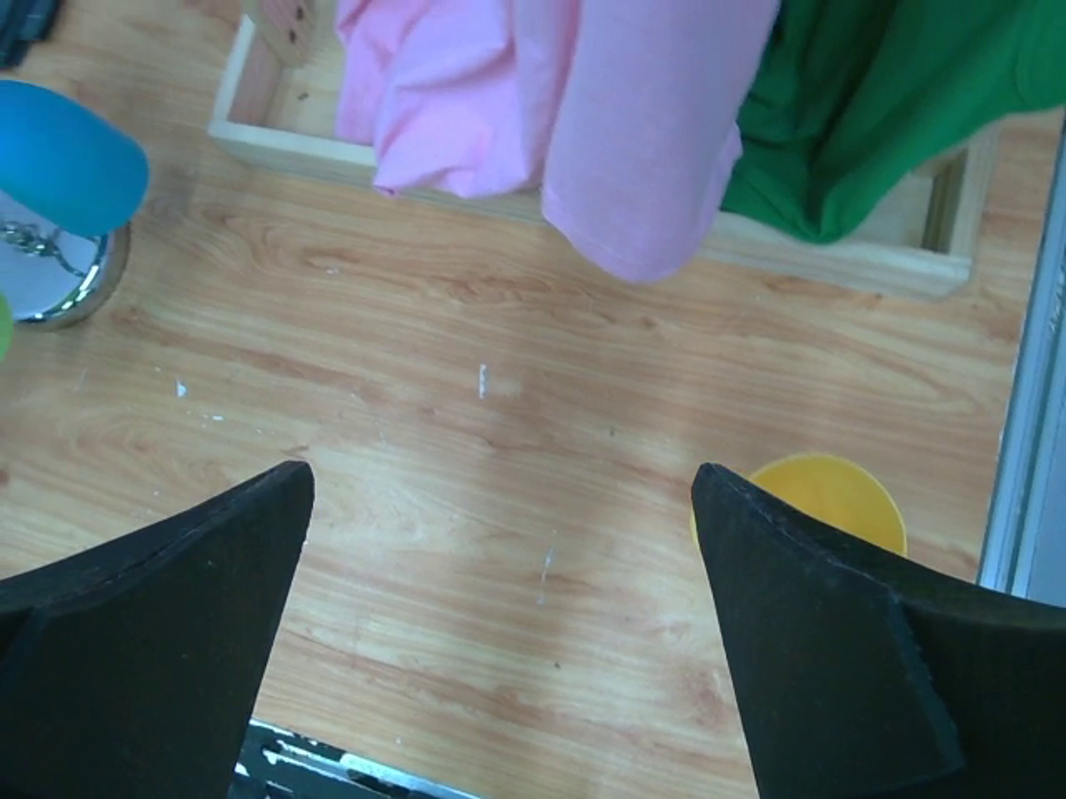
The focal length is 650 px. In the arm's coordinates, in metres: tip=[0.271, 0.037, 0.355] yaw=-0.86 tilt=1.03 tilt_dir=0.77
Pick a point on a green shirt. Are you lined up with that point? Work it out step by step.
Green shirt: at (868, 87)
Going straight down, the gripper lands at: (567, 495)
Gap right in the picture ≈ 0.174 m
Gap up in the picture ≈ 0.219 m
Picture right, in the arm's axes = (cos(yaw), sin(yaw)) = (cos(-0.86), sin(-0.86)) = (0.652, -0.758)
Picture up, in the arm's axes = (-sin(yaw), cos(yaw)) = (0.758, 0.652)
Move = gap right · picture right + gap up · picture up = 0.174 · (0.652, -0.758) + 0.219 · (0.758, 0.652) = (0.279, 0.011) m
New position = tip + move = (0.271, 0.037) + (0.279, 0.011) = (0.550, 0.048) m
Distance to move = √(0.279² + 0.011²) = 0.279 m
Lined up (within 0.02 m)? 0.279 ≥ 0.02, so no
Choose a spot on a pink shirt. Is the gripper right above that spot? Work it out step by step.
Pink shirt: at (593, 100)
Going straight down, the gripper lands at: (567, 495)
Gap right in the picture ≈ 0.023 m
Gap up in the picture ≈ 0.145 m
Picture right, in the arm's axes = (cos(yaw), sin(yaw)) = (cos(-0.86), sin(-0.86)) = (0.652, -0.758)
Picture up, in the arm's axes = (-sin(yaw), cos(yaw)) = (0.758, 0.652)
Move = gap right · picture right + gap up · picture up = 0.023 · (0.652, -0.758) + 0.145 · (0.758, 0.652) = (0.125, 0.077) m
New position = tip + move = (0.271, 0.037) + (0.125, 0.077) = (0.396, 0.114) m
Distance to move = √(0.125² + 0.077²) = 0.147 m
Lined up (within 0.02 m)? 0.147 ≥ 0.02, so no
